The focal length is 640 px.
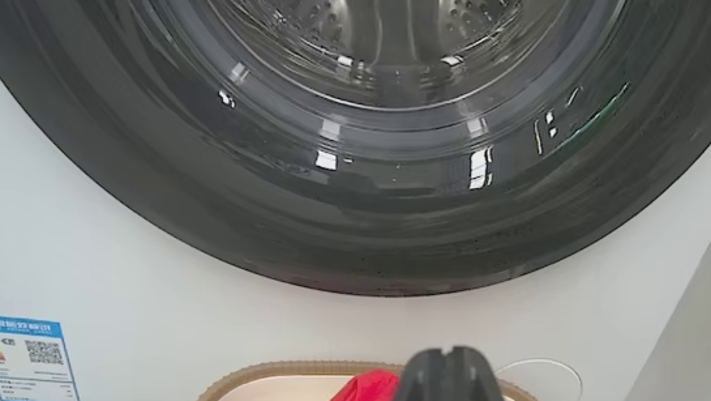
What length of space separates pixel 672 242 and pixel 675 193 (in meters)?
0.043

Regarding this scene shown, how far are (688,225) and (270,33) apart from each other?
343 mm

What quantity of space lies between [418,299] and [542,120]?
0.596 feet

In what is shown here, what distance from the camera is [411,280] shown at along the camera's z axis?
491 millimetres

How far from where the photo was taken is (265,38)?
0.468m

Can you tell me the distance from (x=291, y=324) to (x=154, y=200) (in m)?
0.164

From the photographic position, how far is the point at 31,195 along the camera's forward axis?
496mm

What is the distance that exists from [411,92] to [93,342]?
339 millimetres

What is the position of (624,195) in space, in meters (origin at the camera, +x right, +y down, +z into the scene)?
(0.195, -0.006, 0.441)

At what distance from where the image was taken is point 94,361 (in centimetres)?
57.2

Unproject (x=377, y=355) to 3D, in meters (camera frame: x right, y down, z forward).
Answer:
(0.020, 0.142, 0.572)

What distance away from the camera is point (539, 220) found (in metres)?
0.463

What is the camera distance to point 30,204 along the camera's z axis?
500 millimetres

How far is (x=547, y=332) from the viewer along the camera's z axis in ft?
1.756

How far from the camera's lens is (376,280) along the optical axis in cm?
49.5

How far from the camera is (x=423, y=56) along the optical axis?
0.490 meters

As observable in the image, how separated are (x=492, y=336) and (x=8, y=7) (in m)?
0.408

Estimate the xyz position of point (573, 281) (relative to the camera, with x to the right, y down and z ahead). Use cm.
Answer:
(18.2, 6.6, 50.5)
